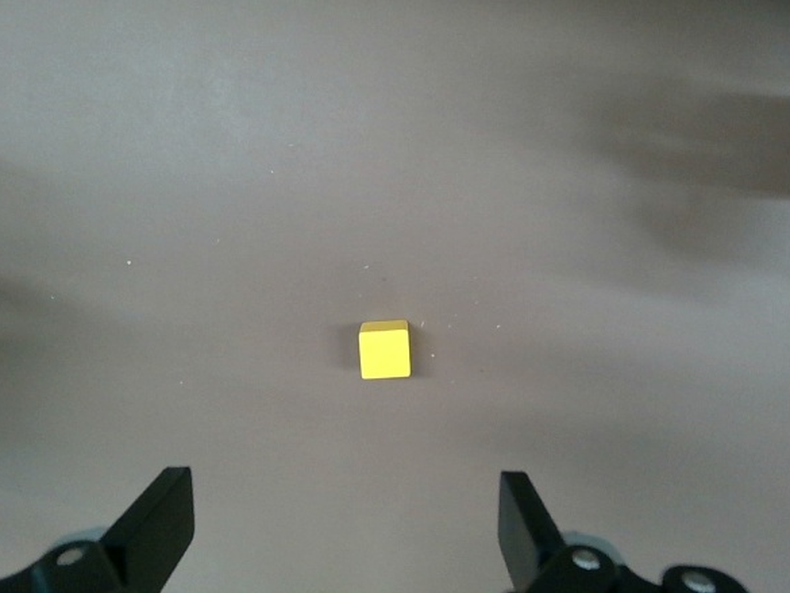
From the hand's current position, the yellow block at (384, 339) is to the right.
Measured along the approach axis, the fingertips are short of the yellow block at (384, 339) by 36 centimeters.
